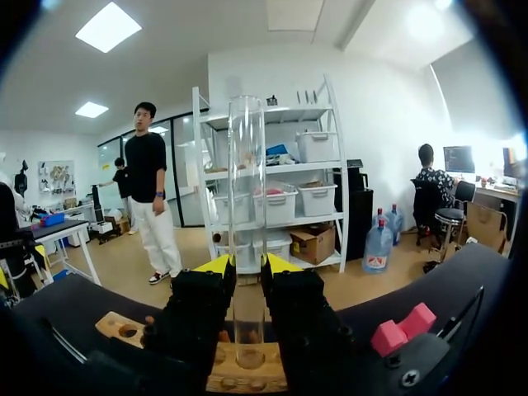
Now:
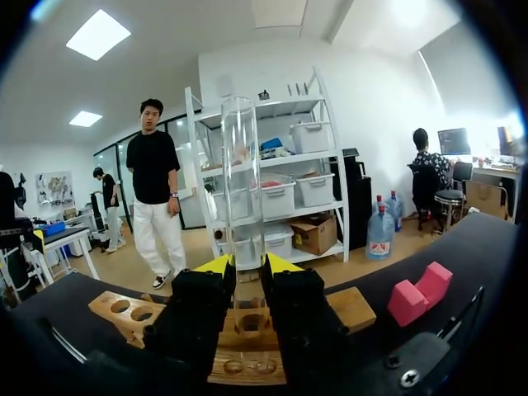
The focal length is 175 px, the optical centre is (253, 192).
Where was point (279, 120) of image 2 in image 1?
[285, 126]
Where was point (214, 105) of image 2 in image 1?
[222, 106]
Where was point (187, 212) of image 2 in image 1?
[187, 209]
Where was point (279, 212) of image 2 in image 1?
[279, 220]
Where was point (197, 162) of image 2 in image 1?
[200, 161]
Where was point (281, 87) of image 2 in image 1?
[290, 93]
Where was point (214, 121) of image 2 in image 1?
[220, 123]
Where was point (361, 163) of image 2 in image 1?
[365, 175]
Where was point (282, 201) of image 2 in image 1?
[283, 210]
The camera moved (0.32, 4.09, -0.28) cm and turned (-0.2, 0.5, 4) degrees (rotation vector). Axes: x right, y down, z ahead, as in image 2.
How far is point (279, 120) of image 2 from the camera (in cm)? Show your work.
In image 1: (285, 126)
Lens distortion: too large to triangulate
Estimated depth ~ 169.7 cm
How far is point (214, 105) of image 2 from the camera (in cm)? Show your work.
In image 1: (222, 106)
Lens distortion: too large to triangulate
Estimated depth ~ 174.1 cm
